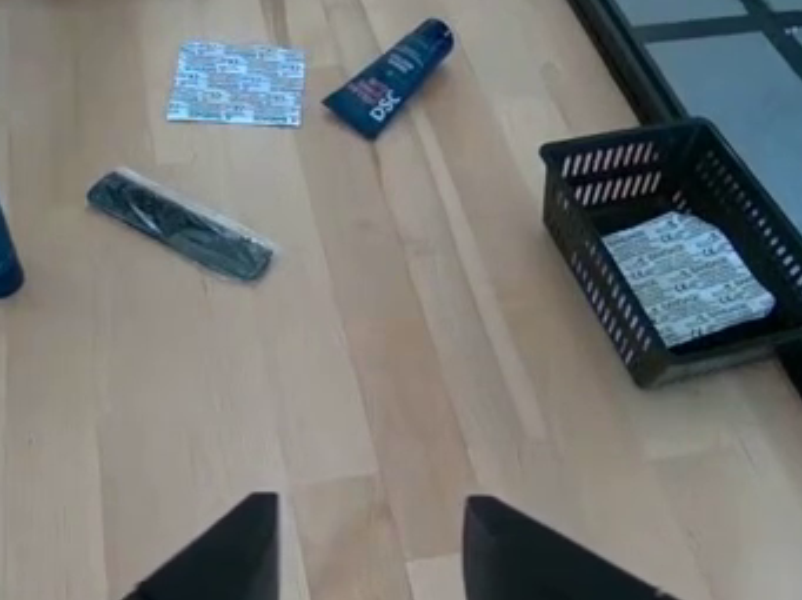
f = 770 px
Laterally, the black basket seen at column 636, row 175 lies away from the gripper tips by 192 millimetres to the right.
The estimated depth of the black basket from the camera is 468 millimetres.
In the wrist camera image, the vertical offset of the black basket from the gripper's pointing line is 20 millimetres up.
